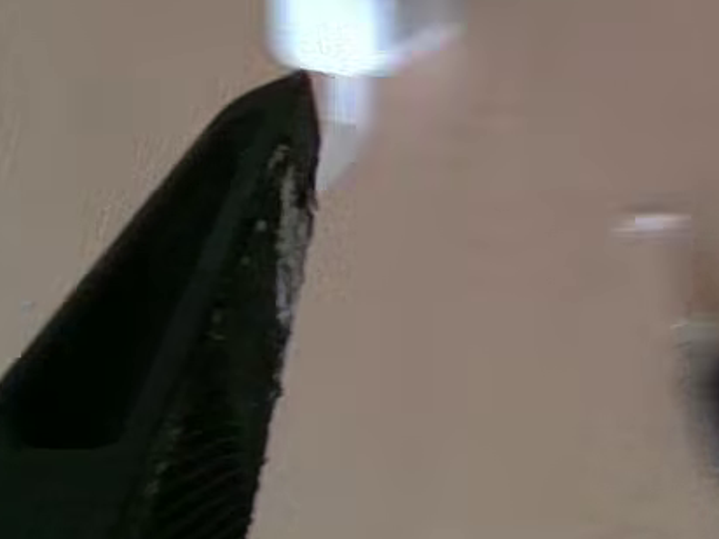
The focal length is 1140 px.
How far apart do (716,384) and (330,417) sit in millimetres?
112

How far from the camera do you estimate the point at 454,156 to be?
316 millimetres

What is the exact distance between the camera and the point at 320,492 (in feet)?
1.118

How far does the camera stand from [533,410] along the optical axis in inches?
12.25

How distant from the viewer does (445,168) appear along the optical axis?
12.50 inches

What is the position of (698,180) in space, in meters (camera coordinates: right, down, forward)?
(0.089, -0.023, 0.287)

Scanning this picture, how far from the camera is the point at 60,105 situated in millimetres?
369

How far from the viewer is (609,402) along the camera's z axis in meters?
0.302

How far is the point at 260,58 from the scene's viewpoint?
1.109ft

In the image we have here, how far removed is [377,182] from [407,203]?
0.011 meters

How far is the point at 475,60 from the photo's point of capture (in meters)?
0.311

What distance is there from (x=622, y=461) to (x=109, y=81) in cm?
19.1

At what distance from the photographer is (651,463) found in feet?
0.977

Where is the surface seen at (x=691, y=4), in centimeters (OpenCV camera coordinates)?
(8.7, -7.0, 28.5)

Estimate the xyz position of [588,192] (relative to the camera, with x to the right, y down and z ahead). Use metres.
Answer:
(0.062, -0.021, 0.300)

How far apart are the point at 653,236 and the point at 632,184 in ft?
0.049
